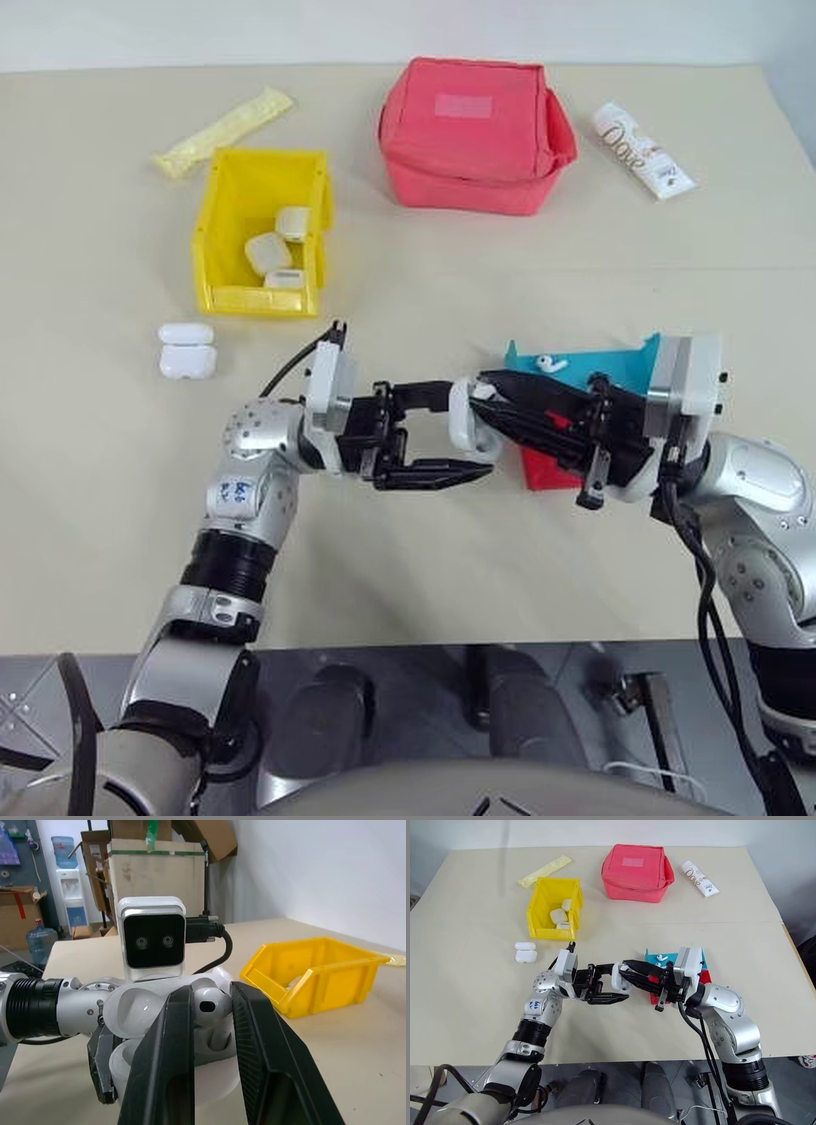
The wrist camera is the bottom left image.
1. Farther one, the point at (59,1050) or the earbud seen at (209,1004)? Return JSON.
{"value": "point at (59,1050)"}
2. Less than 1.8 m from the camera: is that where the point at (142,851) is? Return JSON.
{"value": true}
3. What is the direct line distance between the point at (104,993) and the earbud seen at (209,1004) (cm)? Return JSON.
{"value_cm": 16.1}
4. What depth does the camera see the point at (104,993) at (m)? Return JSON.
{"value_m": 0.227}
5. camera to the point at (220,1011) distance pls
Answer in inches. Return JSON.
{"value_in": 3.7}
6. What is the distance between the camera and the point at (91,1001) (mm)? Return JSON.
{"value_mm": 220}
